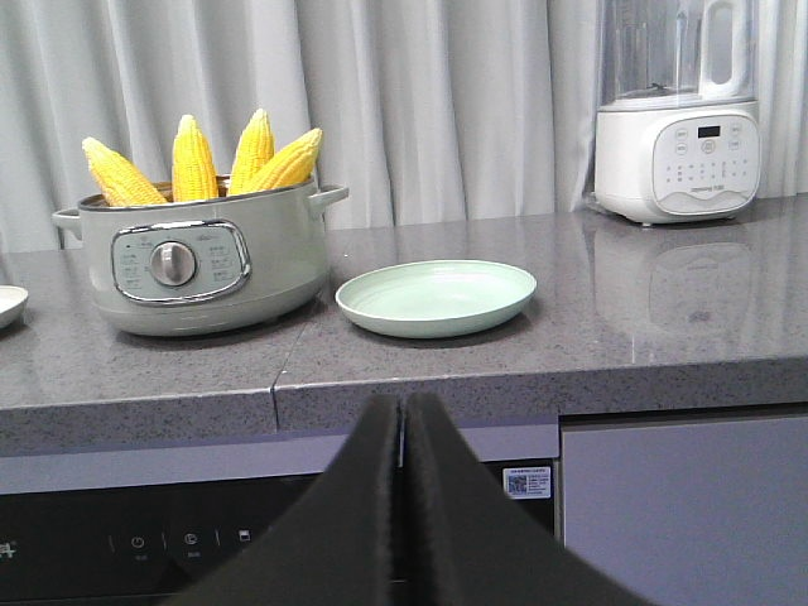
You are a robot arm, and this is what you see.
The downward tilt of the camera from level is 18°.
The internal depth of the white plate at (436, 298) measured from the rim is 2 cm.
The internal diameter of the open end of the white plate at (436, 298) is 19 cm.
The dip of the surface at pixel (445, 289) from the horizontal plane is 9°.
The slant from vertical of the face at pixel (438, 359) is 90°.
